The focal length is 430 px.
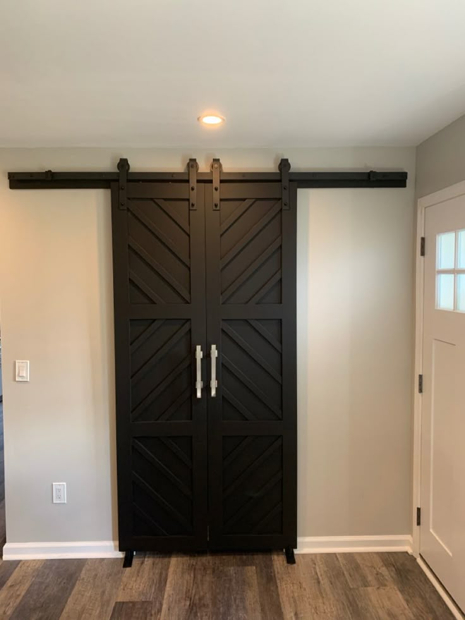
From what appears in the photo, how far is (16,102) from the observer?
1.86 metres

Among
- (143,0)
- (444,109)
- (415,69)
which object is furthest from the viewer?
(444,109)

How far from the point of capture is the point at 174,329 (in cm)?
247

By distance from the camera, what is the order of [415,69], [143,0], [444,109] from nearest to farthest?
[143,0] → [415,69] → [444,109]

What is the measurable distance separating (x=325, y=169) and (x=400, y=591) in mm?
2363

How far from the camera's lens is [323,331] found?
255cm

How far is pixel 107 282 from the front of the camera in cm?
251

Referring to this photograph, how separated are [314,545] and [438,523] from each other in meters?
0.74

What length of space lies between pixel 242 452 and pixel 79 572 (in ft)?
3.77

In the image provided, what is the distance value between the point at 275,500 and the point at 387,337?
1185 mm

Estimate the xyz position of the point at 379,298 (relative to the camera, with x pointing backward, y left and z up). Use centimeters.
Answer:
(-255, -88, 7)

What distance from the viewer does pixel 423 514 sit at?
2473 mm

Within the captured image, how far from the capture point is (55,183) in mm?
2455

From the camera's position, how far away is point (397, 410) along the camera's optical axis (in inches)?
101

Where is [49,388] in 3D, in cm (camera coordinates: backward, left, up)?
(-254, 109, -47)

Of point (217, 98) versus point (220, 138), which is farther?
point (220, 138)

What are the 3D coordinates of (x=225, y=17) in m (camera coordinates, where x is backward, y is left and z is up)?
(-1.24, 0.02, 0.85)

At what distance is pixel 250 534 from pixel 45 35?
8.56 feet

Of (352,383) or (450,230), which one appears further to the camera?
(352,383)

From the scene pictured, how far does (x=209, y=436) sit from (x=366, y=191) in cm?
172

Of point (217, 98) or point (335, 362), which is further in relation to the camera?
point (335, 362)

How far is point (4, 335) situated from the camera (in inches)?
99.2

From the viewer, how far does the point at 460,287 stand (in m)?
2.09
